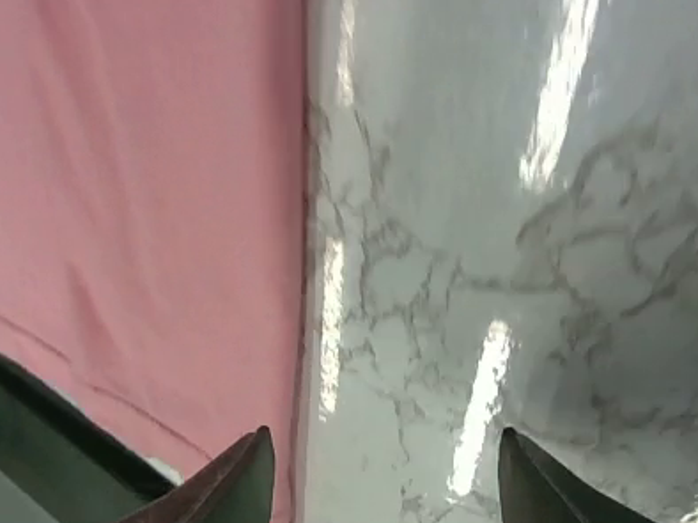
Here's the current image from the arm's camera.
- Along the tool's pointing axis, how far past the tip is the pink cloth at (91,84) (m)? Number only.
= 0.099
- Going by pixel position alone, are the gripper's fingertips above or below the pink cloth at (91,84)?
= below
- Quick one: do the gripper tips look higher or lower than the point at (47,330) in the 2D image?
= lower
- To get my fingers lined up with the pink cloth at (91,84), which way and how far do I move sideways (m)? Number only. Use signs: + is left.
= 0.081
